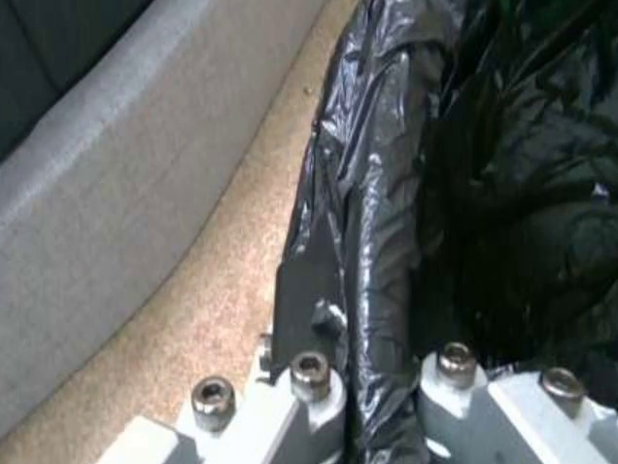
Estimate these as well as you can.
(1) Give an estimate of the distance between the spot at pixel [55, 296] and the spot at pixel [124, 68]. Use centimetres. Use a full sentence.
Solution: From the spot at pixel [55, 296] to the spot at pixel [124, 68] it is 15.8 cm.
(2) What's the depth of the spot at pixel [124, 68] in this frame, in centimetres? Use a full sentence.
Solution: As far as I can tell, the spot at pixel [124, 68] is 38.4 cm from the camera.
(3) Need the closer of the spot at pixel [179, 31] and the spot at pixel [188, 275] to the camera. Use a full sentence.
Solution: Of the spot at pixel [179, 31] and the spot at pixel [188, 275], nearest the camera position is the spot at pixel [179, 31].
(4) Length of the straight line joining the spot at pixel [188, 275] and the spot at pixel [96, 1], in centimetres? Use a full sentence.
Solution: The real-world distance between the spot at pixel [188, 275] and the spot at pixel [96, 1] is approximately 22.5 cm.
(5) Which lies at a shorter distance from the camera: the spot at pixel [55, 296] or the spot at pixel [207, 104]? Use a full sentence.
Solution: Between the spot at pixel [55, 296] and the spot at pixel [207, 104], the one that comes first in depth is the spot at pixel [55, 296].
